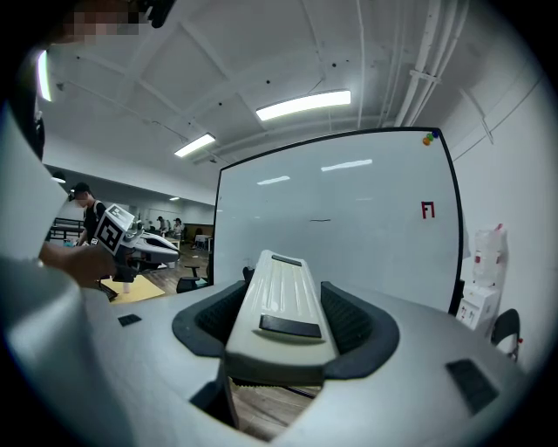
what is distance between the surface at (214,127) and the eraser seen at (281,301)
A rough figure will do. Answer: About 13 ft.
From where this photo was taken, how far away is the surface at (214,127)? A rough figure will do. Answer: About 9 ft.
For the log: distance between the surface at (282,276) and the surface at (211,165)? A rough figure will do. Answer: About 17 ft.
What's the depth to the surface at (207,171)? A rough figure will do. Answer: About 16 ft.
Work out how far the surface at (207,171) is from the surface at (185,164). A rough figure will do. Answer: About 3 ft.
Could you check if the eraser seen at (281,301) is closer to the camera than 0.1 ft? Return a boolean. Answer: False
